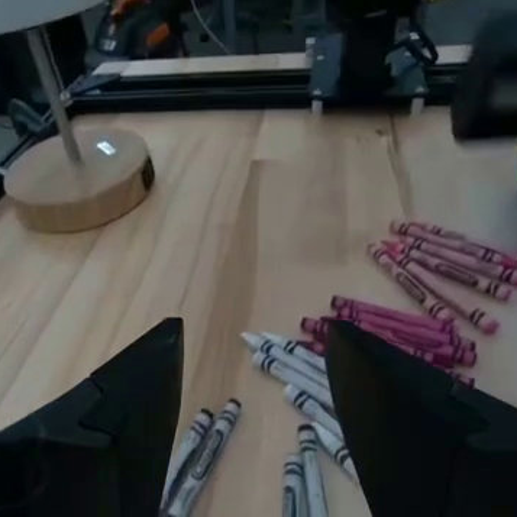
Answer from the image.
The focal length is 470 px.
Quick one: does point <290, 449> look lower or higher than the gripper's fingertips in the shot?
Lower.
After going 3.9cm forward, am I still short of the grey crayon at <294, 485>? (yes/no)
Yes.
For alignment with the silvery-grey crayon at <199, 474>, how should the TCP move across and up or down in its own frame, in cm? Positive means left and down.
+1.9, +12.8
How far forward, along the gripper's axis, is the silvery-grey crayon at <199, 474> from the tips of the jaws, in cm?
9.0
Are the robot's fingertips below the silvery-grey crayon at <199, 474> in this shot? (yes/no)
No.
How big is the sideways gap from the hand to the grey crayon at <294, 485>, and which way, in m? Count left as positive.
-0.028
